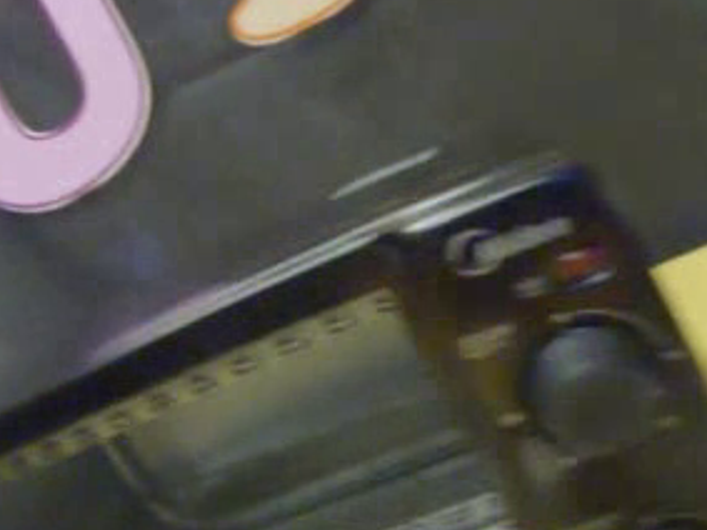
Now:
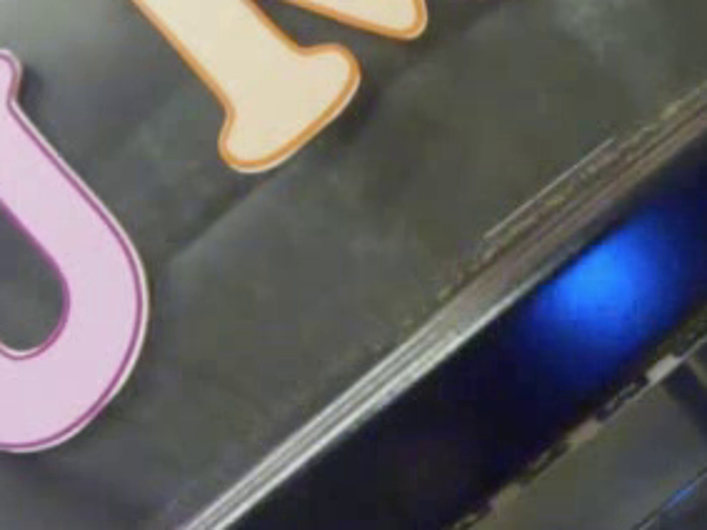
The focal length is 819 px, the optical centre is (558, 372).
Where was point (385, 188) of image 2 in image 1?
[352, 79]
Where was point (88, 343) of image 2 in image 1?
[91, 139]
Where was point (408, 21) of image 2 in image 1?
out of view
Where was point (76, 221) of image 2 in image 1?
[106, 45]
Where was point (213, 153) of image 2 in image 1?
[226, 22]
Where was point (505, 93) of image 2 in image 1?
[472, 27]
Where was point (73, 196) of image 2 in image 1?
[109, 25]
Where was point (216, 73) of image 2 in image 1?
out of view
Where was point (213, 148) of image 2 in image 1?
[226, 18]
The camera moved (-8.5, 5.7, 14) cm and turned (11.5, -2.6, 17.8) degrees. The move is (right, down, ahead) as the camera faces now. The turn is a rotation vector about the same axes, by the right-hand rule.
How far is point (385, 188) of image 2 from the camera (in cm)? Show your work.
In image 1: (352, 79)
Lens distortion: too large to triangulate
Depth by eye ≈ 54.3 cm
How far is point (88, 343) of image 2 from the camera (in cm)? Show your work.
In image 1: (91, 139)
Lens distortion: too large to triangulate
Depth by eye ≈ 55.1 cm
